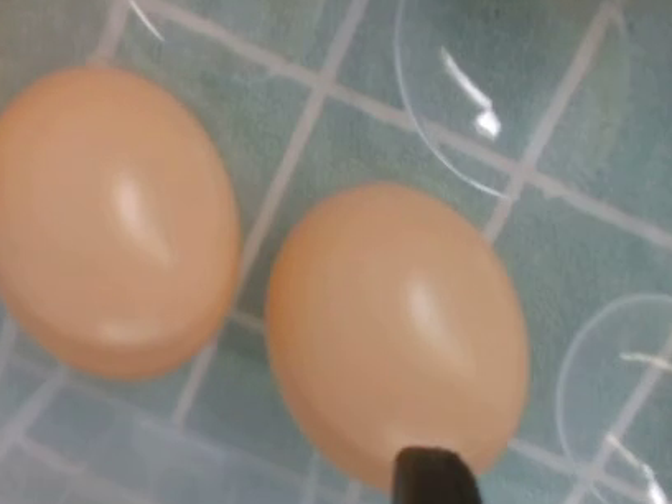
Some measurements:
Calculate the distance from the surface at [28, 429] to the egg near [402, 335].
3.7 in
Calculate the distance from the surface at [432, 74] to the surface at [180, 70].
1.8 in
Calculate the distance from the surface at [643, 396] to the surface at [595, 429].
0.4 in
Calculate the distance from the surface at [78, 60] to the surface at [462, 466].
4.6 in
Is the surface at [462, 466] further away from the camera than the surface at [643, 396]?
No
